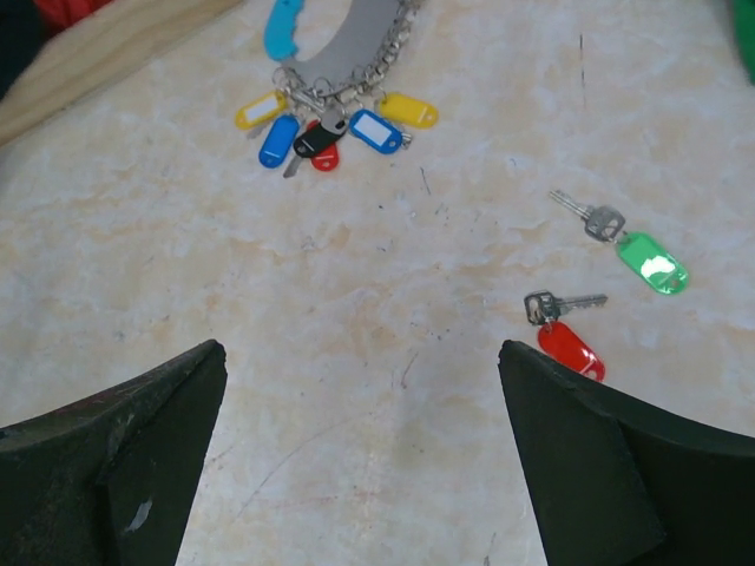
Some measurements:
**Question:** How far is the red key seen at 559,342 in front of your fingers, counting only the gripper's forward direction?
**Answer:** The approach depth from the fingertips to the red key seen at 559,342 is about 84 mm.

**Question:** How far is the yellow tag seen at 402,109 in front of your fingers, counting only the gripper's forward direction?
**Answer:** The approach depth from the fingertips to the yellow tag seen at 402,109 is about 264 mm.

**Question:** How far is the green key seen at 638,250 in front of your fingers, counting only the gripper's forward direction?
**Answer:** The approach depth from the fingertips to the green key seen at 638,250 is about 133 mm.

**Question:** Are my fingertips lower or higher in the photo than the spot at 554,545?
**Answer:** The fingertips are higher in the photo.

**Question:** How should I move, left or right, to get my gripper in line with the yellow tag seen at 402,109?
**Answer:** In this image, the yellow tag seen at 402,109 sits on the gripper's right.

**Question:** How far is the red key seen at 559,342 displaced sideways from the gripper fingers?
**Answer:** Seen from the wrist camera, the red key seen at 559,342 is offset from the fingertips by 123 mm right.

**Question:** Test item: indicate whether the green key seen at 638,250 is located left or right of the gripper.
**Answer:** For alignment with the green key seen at 638,250, the direction of travel is right.

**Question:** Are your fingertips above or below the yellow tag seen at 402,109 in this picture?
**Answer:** The fingertips appear below the yellow tag seen at 402,109 in the picture.

